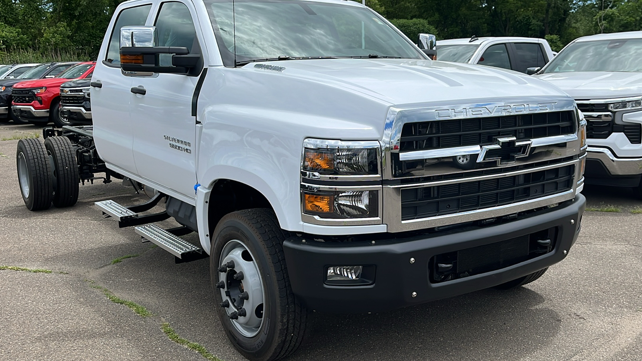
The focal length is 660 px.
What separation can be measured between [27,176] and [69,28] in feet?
140

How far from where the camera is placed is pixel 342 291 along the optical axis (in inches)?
122

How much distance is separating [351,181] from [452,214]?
58 centimetres

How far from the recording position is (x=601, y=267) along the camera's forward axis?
5.05 metres

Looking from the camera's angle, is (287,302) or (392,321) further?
(392,321)

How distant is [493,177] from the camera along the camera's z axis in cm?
329

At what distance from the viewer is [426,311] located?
4288 mm

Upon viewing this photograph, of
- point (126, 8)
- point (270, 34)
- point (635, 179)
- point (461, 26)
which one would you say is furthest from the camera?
point (461, 26)

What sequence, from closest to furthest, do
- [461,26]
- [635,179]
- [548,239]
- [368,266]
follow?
1. [368,266]
2. [548,239]
3. [635,179]
4. [461,26]

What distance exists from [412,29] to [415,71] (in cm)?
4890

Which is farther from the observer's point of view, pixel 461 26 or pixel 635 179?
pixel 461 26

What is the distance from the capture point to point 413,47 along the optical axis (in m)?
4.99

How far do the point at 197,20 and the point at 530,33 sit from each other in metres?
57.0

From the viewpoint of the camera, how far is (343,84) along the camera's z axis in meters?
3.28

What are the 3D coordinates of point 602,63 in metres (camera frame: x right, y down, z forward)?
(3.53, -1.47, 8.22)

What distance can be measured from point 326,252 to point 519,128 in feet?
3.96

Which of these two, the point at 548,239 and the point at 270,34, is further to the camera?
the point at 270,34

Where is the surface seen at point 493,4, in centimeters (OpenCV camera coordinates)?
(1531, -1567, 5848)

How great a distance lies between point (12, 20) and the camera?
1845 inches

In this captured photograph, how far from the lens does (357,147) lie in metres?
2.97

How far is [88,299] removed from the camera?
4620mm

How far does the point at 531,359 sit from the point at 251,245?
165 centimetres

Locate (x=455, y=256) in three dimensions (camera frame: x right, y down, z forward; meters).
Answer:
(0.67, 0.38, 3.25)
